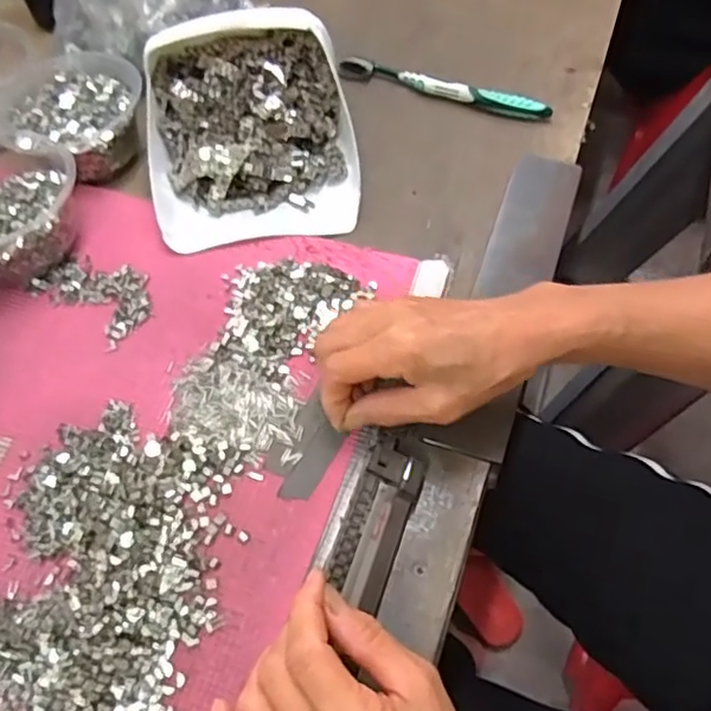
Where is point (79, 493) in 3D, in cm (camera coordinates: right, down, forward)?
(-16.4, 8.2, 39.8)

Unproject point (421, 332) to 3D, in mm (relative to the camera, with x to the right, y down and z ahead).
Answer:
(34, -12, 350)

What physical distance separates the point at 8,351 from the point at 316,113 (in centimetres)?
28.7

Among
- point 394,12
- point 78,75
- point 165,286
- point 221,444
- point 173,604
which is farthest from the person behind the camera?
point 394,12

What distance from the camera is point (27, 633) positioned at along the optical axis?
363mm

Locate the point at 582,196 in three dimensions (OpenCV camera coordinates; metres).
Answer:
(0.464, -0.326, 1.383)

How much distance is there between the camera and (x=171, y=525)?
1.267 ft

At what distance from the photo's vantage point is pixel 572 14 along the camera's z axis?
606mm

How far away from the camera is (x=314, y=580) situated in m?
0.321

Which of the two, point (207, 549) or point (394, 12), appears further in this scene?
point (394, 12)

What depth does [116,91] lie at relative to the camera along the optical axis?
535 mm

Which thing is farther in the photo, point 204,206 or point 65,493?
point 204,206

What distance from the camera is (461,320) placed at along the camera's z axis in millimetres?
355

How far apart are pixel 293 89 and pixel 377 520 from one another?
337 mm

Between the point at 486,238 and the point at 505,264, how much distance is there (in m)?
0.033

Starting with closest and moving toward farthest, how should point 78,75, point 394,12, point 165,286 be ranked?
1. point 165,286
2. point 78,75
3. point 394,12

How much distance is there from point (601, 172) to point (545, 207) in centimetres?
96.2

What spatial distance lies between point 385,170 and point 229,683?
1.232ft

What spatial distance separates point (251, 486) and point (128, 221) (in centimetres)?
24.0

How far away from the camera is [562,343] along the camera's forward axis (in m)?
0.353

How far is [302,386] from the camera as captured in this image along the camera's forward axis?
0.431 m

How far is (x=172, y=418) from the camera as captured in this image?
42.5 cm

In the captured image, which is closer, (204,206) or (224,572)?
(224,572)
